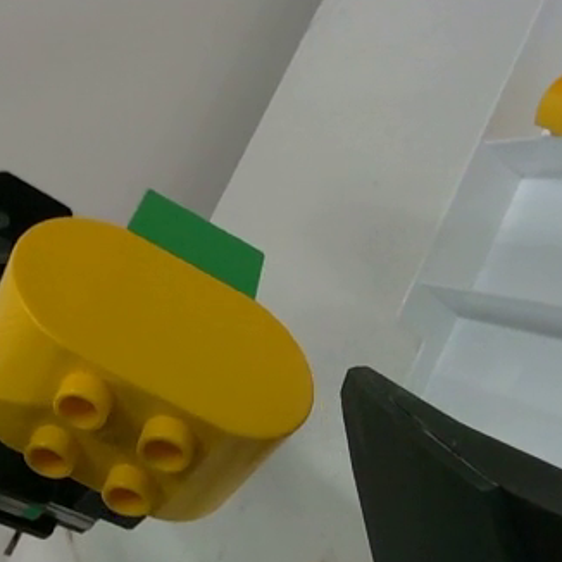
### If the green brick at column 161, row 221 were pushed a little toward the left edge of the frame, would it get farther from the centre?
yes

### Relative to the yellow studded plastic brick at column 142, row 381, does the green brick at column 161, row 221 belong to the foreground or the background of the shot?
the background

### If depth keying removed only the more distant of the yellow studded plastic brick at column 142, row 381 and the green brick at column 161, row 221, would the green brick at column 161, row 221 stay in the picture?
no

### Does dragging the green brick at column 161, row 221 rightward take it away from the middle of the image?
no

